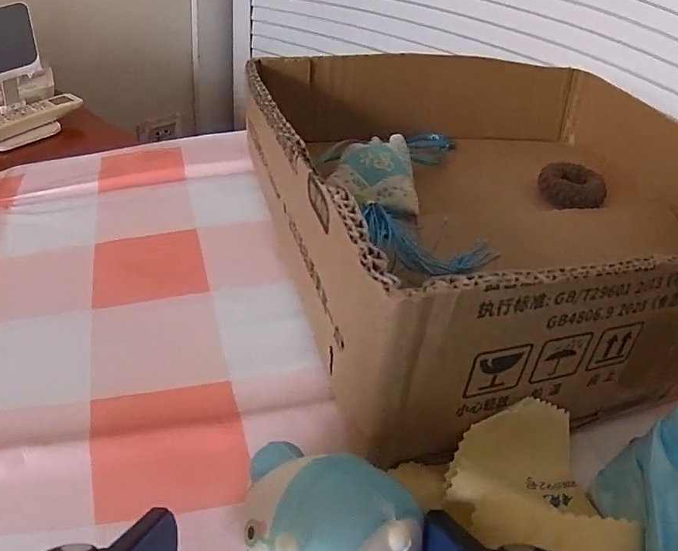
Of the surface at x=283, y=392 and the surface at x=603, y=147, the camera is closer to the surface at x=283, y=392.
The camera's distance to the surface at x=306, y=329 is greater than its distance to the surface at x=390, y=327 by 99 mm.
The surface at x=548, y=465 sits 187 mm from the camera.
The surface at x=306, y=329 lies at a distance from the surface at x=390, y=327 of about 104 mm.
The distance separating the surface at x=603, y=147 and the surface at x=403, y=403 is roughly 318 mm.
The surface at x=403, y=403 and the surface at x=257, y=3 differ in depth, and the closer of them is the surface at x=403, y=403.
